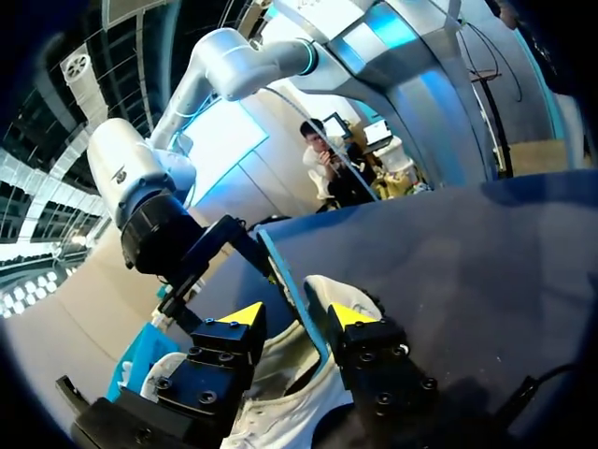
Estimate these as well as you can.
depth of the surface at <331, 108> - 2.29 meters.
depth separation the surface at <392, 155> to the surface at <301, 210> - 0.64 meters.
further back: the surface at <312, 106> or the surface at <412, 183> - The surface at <312, 106>.
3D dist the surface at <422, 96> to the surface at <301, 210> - 1.92 meters.
